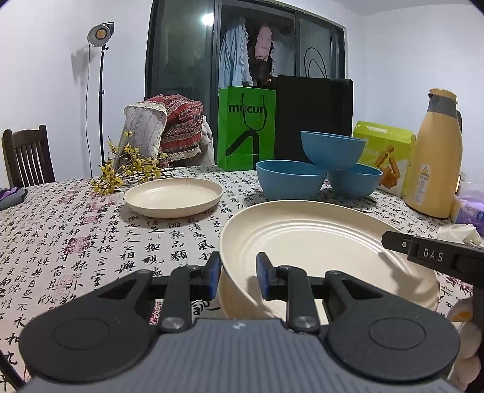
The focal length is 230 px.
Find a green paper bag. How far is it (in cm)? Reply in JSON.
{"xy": [246, 109], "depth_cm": 66.1}
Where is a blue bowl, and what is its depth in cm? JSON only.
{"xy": [283, 179], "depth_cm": 40.4}
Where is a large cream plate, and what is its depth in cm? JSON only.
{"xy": [318, 238], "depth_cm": 23.3}
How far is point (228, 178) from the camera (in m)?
0.635
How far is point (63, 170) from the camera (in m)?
1.216
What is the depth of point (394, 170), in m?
0.534
